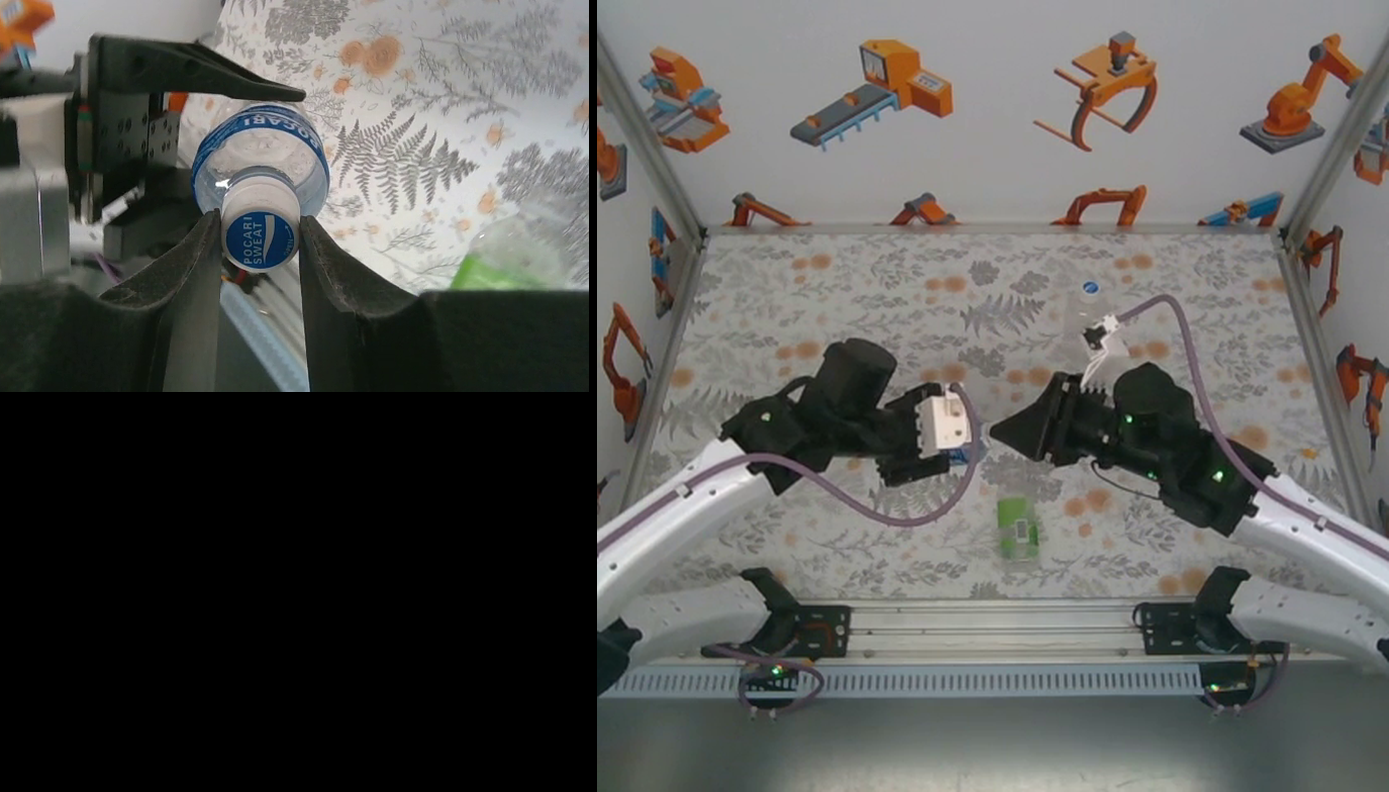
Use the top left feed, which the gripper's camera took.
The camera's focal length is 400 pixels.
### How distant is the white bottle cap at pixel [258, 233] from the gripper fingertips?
It measures 1.2 cm.

